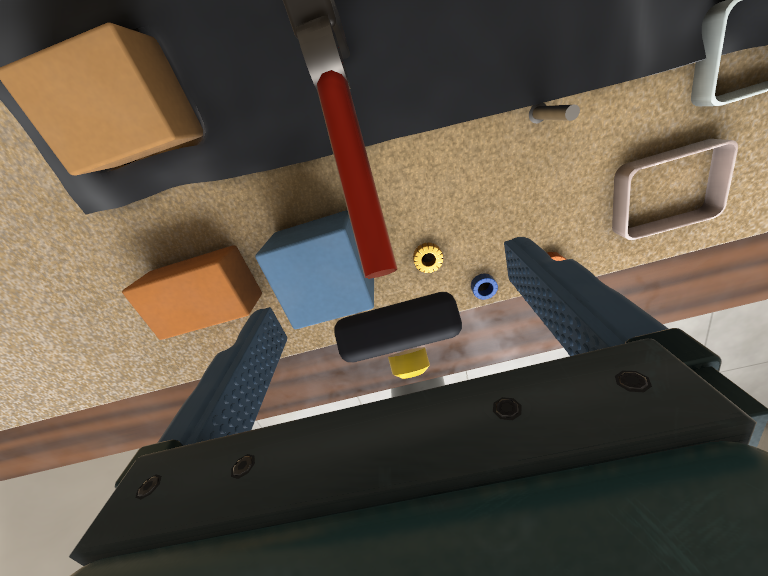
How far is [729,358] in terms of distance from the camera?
140.9cm

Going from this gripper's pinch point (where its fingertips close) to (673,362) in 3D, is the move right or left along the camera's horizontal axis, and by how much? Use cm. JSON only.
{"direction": "right", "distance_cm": 4.7}

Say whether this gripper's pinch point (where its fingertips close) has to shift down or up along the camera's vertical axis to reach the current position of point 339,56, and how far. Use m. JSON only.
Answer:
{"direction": "up", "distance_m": 0.112}

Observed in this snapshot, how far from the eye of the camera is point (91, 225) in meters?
0.311

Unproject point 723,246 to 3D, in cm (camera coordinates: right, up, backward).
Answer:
(36.4, 4.5, -34.6)

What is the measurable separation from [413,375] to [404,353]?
0.038 feet

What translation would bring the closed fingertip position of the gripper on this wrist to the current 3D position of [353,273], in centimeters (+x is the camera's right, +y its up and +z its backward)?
(-2.8, 1.5, -12.2)

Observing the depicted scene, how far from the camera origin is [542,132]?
0.281 m

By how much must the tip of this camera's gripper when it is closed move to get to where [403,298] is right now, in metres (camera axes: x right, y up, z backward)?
(0.020, -0.009, -0.205)

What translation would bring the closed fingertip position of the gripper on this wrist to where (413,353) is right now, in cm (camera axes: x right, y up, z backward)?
(1.3, -3.0, -0.6)

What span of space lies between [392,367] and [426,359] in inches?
0.69

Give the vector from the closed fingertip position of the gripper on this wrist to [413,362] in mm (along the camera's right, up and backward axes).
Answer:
(13, -34, -5)

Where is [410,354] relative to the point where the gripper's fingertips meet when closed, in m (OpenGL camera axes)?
(0.011, -0.030, -0.005)

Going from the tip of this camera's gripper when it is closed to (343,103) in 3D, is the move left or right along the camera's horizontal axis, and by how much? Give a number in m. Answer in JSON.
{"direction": "left", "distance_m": 0.021}

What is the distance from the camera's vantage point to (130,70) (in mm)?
211

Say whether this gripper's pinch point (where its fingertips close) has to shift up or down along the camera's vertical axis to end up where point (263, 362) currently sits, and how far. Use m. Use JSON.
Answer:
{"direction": "down", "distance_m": 0.029}

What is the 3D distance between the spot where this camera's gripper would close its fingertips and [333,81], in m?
0.105

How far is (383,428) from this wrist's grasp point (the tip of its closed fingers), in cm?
9.6

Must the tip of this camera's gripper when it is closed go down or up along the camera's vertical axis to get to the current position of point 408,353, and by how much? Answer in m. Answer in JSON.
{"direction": "down", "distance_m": 0.030}

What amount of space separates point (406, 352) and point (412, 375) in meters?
0.012
